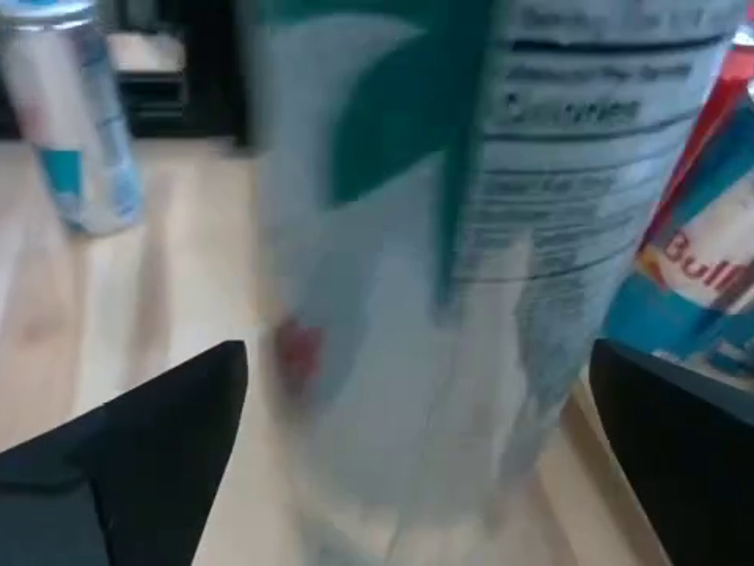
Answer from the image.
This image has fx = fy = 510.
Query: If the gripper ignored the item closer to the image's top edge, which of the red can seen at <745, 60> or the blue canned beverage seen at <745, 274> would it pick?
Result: The blue canned beverage
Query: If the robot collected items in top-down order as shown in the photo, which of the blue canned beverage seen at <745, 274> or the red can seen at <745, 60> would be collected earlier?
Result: The red can
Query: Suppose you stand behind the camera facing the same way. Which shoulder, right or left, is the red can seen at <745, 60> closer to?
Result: Right
